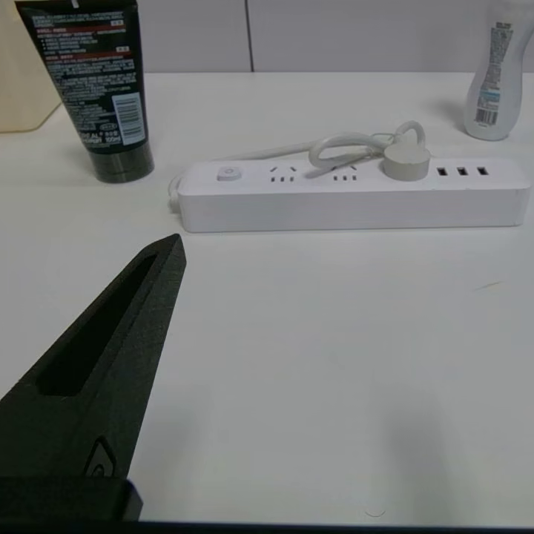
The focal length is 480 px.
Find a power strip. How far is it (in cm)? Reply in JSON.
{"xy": [351, 194], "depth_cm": 31.5}
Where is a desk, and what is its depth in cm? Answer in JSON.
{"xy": [328, 371], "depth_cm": 24.0}
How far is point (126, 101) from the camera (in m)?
0.357
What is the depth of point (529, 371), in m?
0.238
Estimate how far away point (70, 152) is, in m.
0.428
